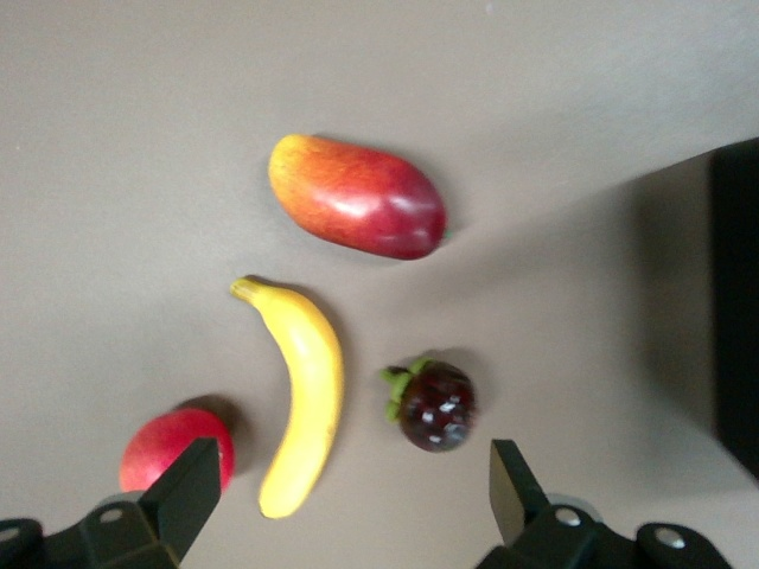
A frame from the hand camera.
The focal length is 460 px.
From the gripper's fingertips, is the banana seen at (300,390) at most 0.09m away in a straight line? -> No.
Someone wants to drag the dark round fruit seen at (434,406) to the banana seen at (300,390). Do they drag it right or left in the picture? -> Left.
